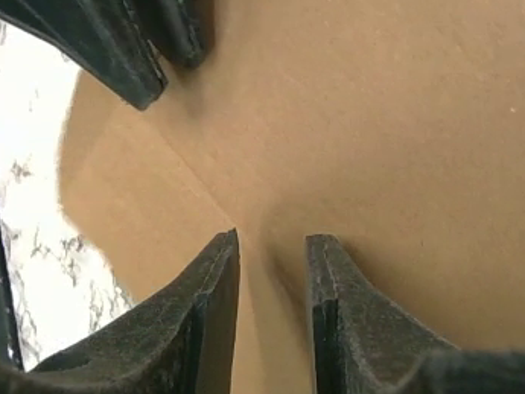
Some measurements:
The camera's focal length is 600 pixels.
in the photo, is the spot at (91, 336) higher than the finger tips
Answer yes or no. no
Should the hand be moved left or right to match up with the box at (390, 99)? right
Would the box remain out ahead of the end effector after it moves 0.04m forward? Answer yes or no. no
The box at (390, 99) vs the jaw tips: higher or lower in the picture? higher
